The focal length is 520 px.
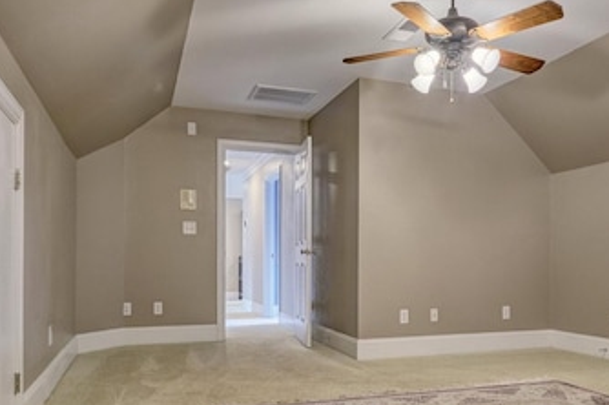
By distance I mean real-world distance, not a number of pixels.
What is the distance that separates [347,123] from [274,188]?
11.4 feet

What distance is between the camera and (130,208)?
214 inches

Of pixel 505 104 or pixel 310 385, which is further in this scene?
pixel 505 104

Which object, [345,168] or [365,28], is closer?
[365,28]

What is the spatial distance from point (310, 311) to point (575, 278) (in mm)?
2614

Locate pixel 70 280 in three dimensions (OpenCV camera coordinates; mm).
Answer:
(-2045, 706, 4712)

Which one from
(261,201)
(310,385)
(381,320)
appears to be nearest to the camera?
(310,385)

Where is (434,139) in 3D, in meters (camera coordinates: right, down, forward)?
(1.24, -0.57, 4.92)

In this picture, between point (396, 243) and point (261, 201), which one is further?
point (261, 201)

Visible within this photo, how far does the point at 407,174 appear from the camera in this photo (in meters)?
4.80

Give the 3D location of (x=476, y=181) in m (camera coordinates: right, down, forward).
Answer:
(1.69, -0.19, 5.02)

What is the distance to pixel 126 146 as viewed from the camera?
5.48 metres

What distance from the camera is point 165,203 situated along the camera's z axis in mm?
5545

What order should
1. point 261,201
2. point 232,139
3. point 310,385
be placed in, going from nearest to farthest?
1. point 310,385
2. point 232,139
3. point 261,201

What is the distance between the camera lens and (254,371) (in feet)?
13.1

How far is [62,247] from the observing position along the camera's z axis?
433cm

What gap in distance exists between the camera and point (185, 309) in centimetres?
550

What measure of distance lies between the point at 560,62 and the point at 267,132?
304 centimetres

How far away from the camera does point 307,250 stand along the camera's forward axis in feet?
17.2

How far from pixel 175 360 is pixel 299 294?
6.19 feet

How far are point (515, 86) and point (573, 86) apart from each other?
559mm

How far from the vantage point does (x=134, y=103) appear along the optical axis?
14.9 feet

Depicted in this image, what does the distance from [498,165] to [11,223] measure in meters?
4.18
